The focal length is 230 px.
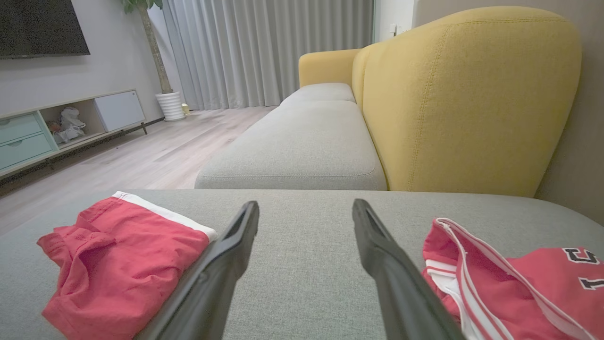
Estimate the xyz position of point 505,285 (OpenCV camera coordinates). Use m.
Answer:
(0.185, 0.088, 0.205)

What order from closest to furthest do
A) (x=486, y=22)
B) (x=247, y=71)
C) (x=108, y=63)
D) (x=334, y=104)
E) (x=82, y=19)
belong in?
(x=486, y=22) < (x=334, y=104) < (x=82, y=19) < (x=108, y=63) < (x=247, y=71)

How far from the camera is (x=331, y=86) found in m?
2.228

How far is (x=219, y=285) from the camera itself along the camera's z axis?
69mm

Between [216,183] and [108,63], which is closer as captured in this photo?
[216,183]

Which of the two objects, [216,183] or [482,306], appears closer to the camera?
[482,306]

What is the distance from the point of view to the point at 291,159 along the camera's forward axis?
66.6 centimetres

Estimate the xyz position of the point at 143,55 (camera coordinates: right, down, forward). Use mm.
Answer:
(-2089, -1746, 2966)

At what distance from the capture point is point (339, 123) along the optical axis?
959 mm

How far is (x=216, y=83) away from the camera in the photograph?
3.718 meters

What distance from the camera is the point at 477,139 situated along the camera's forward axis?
457 mm

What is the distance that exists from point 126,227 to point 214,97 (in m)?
4.062

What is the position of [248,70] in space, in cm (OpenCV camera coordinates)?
(-83.2, -183.1, 355.7)

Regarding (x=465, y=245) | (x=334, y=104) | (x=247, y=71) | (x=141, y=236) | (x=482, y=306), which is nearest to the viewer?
(x=482, y=306)

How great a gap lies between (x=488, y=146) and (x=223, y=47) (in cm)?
394.8

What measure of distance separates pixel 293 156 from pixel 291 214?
0.331 m

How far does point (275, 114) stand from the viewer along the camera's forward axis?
1211 mm

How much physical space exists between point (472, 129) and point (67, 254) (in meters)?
0.640

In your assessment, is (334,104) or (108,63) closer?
(334,104)

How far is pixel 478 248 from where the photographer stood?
0.737 ft

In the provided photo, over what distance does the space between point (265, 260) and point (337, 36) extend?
3.706 meters

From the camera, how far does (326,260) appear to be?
0.283 metres

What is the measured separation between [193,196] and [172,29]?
4168mm
